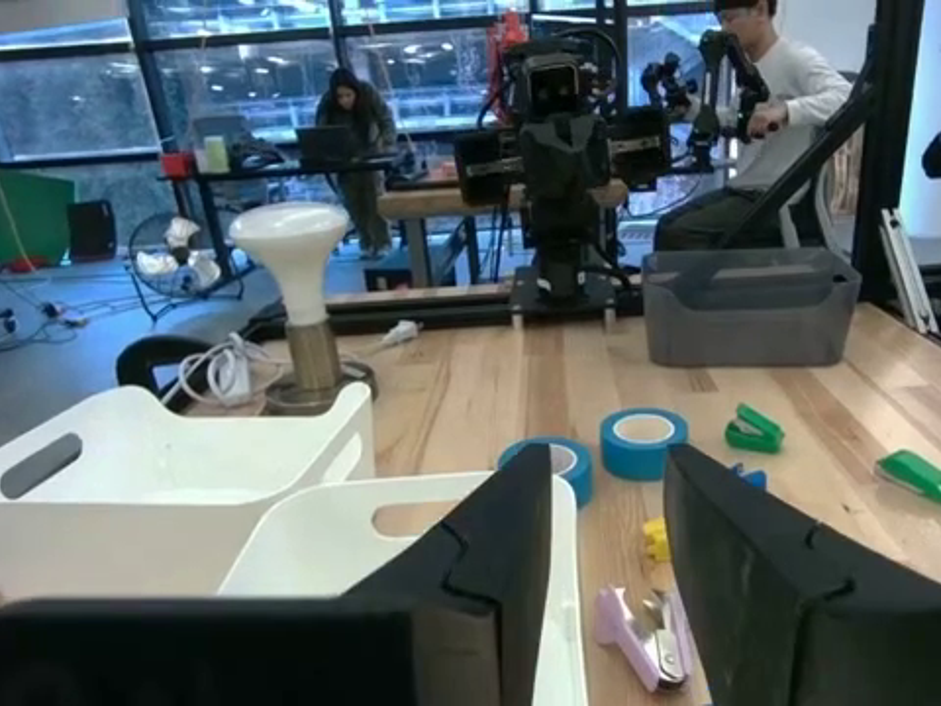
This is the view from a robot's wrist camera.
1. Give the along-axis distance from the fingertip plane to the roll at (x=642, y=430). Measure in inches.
12.2 inches.
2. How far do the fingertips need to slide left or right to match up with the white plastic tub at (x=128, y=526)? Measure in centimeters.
Left: 21.2 centimeters.
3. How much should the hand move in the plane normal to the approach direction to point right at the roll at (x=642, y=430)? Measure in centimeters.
Right: 5.1 centimeters, then down: 14.5 centimeters.
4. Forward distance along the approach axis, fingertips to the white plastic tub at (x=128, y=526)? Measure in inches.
6.1 inches.
